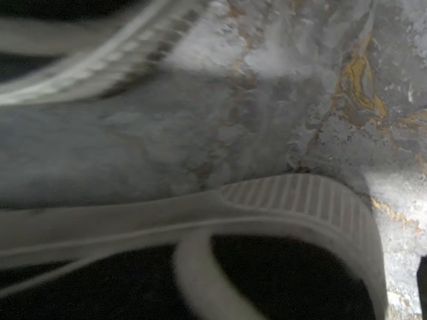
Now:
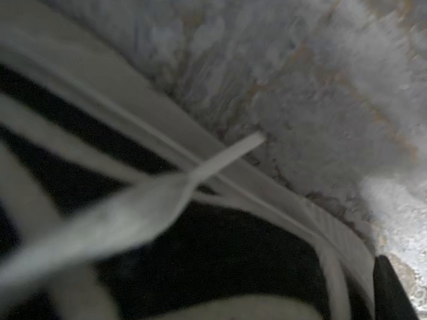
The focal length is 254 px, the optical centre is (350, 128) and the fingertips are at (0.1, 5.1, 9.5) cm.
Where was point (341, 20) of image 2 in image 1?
[327, 138]
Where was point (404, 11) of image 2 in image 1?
[380, 116]
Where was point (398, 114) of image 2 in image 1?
[395, 198]
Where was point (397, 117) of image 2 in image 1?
[394, 200]
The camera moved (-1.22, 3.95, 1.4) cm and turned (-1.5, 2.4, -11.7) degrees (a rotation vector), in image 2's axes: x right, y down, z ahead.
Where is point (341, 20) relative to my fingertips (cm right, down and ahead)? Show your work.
Same point in image 1: (327, 138)
Lens distortion: small, but non-square pixels can throw off triangulation
Estimated depth ≈ 10.4 cm
Right of the camera ≈ -0.4 cm
Down from the camera ≈ -4.1 cm
From the fingertips = (right, down, depth) − fingertips = (-0.4, -4.1, 10.4) − (0.1, 5.1, 9.5) = (-0.5, -9.2, 0.9) cm
Between the fingers? no
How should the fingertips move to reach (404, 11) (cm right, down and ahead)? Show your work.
Same point in image 1: (380, 116)
Lens distortion: small
With the camera's turn undone = (380, 116) rotated by (1.5, -2.4, 11.7) degrees = (372, 115)
Parallax in y = 115 − 11 = 104 px
Pixels from centre = 115 − 128 = -13 px
Depth = (focal length × move down − pixels from centre × move ahead) ÷ parallax = (254 × 3.95 − (-13) × 1.4) ÷ 104 = (1003.3 − (-18.2)) ÷ 104 = 1021.5 ÷ 104 = 9.8 cm
Right of the camera ≈ 2.1 cm
Down from the camera ≈ -4.2 cm
From the fingertips = (right, down, depth) − fingertips = (2.1, -4.2, 9.8) − (0.1, 5.1, 9.5) = (2.0, -9.3, 0.3) cm
Between the fingers? no
